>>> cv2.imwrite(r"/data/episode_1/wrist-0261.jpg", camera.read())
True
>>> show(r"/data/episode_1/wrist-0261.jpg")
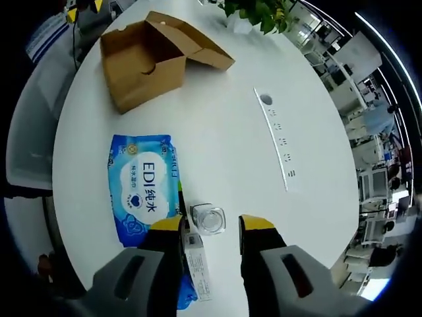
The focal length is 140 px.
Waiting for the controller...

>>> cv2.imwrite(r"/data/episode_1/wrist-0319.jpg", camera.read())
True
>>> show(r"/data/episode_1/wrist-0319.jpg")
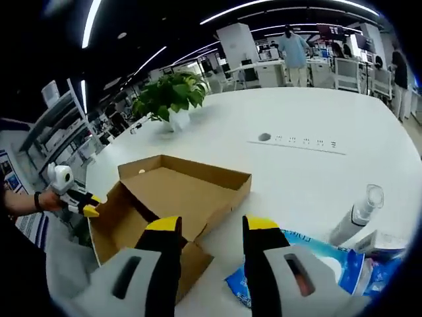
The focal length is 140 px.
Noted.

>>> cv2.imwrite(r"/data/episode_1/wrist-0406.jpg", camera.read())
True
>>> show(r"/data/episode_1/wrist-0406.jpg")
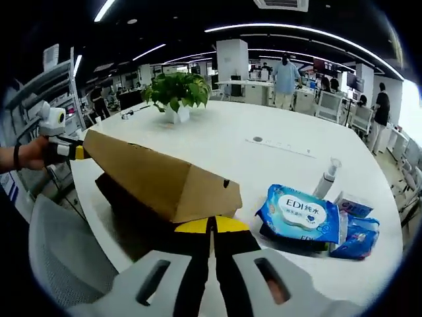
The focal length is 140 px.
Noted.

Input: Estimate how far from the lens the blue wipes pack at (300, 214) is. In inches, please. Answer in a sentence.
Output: The blue wipes pack at (300, 214) has a depth from the camera of 7.9 inches.
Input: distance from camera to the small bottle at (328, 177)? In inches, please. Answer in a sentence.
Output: The small bottle at (328, 177) appears at a camera distance of 8.2 inches.
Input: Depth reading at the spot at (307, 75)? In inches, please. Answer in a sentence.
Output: From the viewpoint of this photo, the spot at (307, 75) is 159.6 inches away.
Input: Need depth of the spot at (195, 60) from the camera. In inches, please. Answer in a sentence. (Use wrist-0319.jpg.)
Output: The camera's distance to the spot at (195, 60) comes out to 192.5 inches.
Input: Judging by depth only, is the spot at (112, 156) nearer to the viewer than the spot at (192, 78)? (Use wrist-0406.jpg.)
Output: yep
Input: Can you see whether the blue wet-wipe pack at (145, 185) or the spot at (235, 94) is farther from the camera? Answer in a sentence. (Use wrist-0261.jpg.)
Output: Between the blue wet-wipe pack at (145, 185) and the spot at (235, 94), the one lying at greater depth is the spot at (235, 94).
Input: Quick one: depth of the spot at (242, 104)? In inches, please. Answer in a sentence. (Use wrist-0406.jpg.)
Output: The estimated depth of the spot at (242, 104) from the camera is 39.5 inches.
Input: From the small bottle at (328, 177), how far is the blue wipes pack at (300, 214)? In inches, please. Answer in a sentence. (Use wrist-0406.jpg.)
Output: The real-world distance between the small bottle at (328, 177) and the blue wipes pack at (300, 214) is approximately 4.0 inches.
